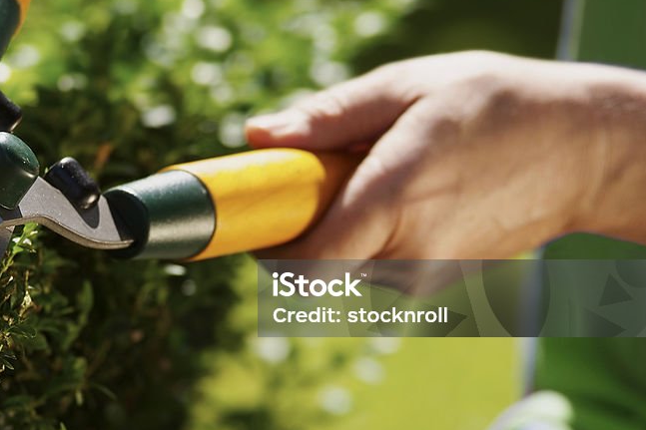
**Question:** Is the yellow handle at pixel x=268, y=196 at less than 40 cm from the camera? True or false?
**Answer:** False.

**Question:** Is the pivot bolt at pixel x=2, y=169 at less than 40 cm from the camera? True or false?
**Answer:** False.

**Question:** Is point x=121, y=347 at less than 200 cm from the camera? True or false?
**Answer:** True.

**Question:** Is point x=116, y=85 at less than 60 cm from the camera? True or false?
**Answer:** False.

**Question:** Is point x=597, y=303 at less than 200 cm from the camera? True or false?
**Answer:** True.

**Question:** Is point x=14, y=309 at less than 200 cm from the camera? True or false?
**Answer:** True.

